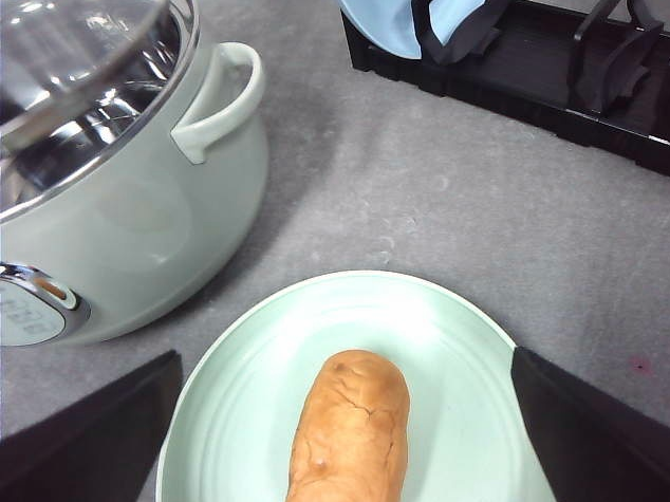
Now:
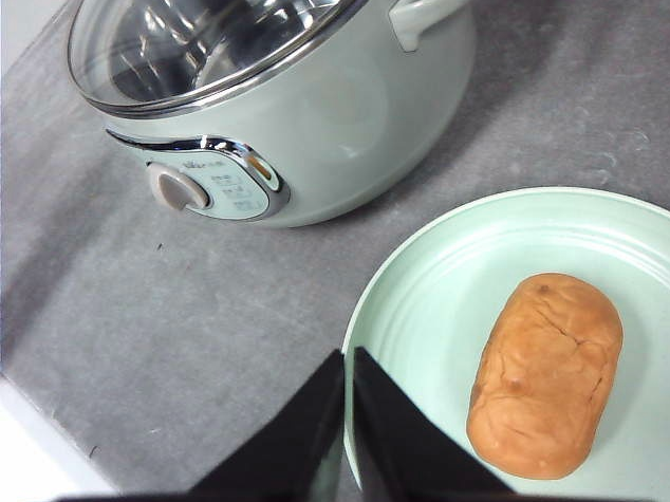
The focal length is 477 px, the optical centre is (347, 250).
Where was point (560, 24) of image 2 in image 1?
[339, 131]
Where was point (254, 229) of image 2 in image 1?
[56, 348]
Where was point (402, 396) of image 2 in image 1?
on the gripper
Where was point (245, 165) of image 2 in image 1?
[32, 287]
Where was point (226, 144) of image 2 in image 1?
[6, 268]
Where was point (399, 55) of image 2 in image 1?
[189, 167]
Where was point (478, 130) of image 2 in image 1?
[281, 224]
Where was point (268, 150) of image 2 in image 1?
[55, 269]
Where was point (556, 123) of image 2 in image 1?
[344, 214]
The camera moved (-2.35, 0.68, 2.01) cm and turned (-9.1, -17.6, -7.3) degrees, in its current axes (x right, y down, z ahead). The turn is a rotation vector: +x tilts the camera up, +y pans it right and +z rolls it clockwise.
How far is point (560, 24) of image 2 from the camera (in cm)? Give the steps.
Match in image 1: (339, 131)
Lens distortion: small
With the camera's turn undone = (339, 131) rotated by (9.1, 17.6, 7.3) degrees = (516, 48)
Shift in x = 516 − 560 = -44 px
Pixels from centre = 516 − 347 = 169 px
Depth = (focal length × move right − pixels from centre × move ahead) ÷ shift = (477 × (-2.35) − 169 × 2.01) ÷ (-44) = (-1120.95 − 339.69) ÷ (-44) = -1460.64 ÷ (-44) = 33.2 cm
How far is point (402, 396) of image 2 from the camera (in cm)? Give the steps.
Match in image 1: it moves with the camera, so can't triangulate
Estimated depth ≈ 9.8 cm
